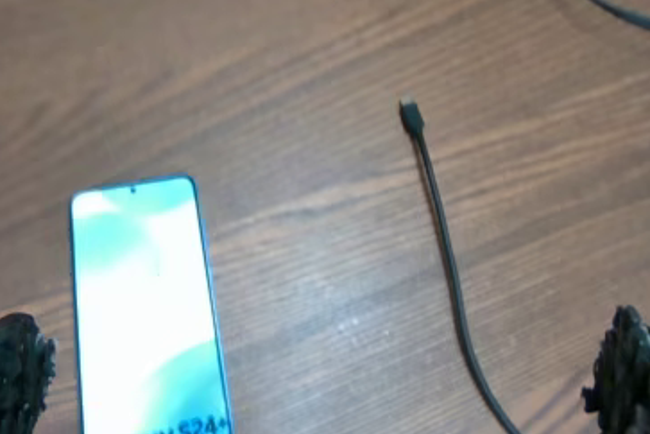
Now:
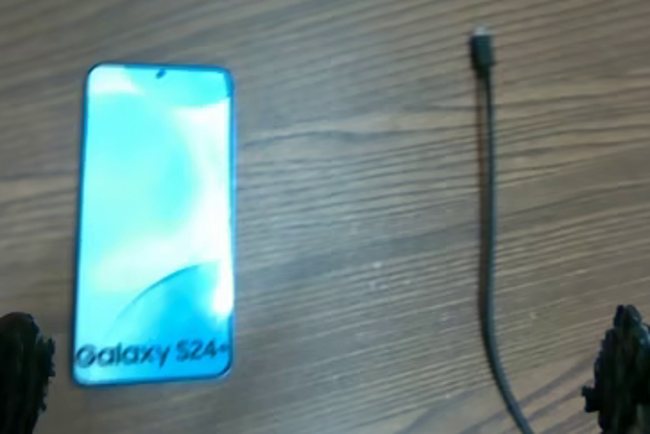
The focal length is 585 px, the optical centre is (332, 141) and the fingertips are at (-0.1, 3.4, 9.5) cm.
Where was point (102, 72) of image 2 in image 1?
[83, 198]
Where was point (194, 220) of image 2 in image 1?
[178, 311]
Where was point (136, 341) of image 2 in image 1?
[141, 432]
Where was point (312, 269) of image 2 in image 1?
[296, 337]
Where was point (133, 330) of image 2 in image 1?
[137, 423]
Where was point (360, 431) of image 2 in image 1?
out of view
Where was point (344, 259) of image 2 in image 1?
[324, 322]
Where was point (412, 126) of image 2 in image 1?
[362, 192]
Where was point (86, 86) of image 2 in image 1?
[71, 214]
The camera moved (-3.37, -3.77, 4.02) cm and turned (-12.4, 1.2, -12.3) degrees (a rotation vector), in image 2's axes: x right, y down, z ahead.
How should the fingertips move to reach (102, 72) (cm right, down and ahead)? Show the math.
Same point in image 1: (83, 198)
Lens distortion: small
Without the rotation = (83, 198) rotated by (12.4, -1.2, 12.3) degrees = (72, 15)
Shift in y = 15 − 72 = -57 px
Pixels from centre = 15 − 141 = -126 px
Depth = (focal length × move down − pixels from centre × move ahead) ÷ shift = (585 × (-3.77) − (-126) × 4.02) ÷ (-57) = (-2205.45 − (-506.52)) ÷ (-57) = -1698.93 ÷ (-57) = 29.8 cm
Right of the camera = (x − centre x) × depth ÷ focal length = (102 − 332) × 29.8 ÷ 585 = -11.7 cm
Down from the camera = (y − centre y) × depth ÷ focal length = (72 − 141) × 29.8 ÷ 585 = -3.5 cm
From the fingertips = (right, down, depth) − fingertips = (-11.7, -3.5, 29.8) − (-0.1, 3.4, 9.5) = (-11.6, -6.9, 20.3) cm
Would the fingertips close on that exact spot? no
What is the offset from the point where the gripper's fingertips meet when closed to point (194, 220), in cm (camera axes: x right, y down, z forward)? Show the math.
Same point in image 1: (178, 311)
Lens distortion: small
Without the rotation = (178, 311) rotated by (12.4, -1.2, 12.3) degrees = (151, 145)
Shift in y = 145 − 220 = -75 px
Pixels from centre = 145 − 141 = 4 px
Depth = (focal length × move down − pixels from centre × move ahead) ÷ shift = (585 × (-3.77) − 4 × 4.02) ÷ (-75) = (-2205.45 − 16.08) ÷ (-75) = -2221.53 ÷ (-75) = 29.6 cm
Right of the camera = (x − centre x) × depth ÷ focal length = (194 − 332) × 29.6 ÷ 585 = -7.0 cm
Down from the camera = (y − centre y) × depth ÷ focal length = (220 − 141) × 29.6 ÷ 585 = 4.0 cm
From the fingertips = (right, down, depth) − fingertips = (-7.0, 4.0, 29.6) − (-0.1, 3.4, 9.5) = (-6.9, 0.6, 20.1) cm
Would the fingertips close on that exact spot? no
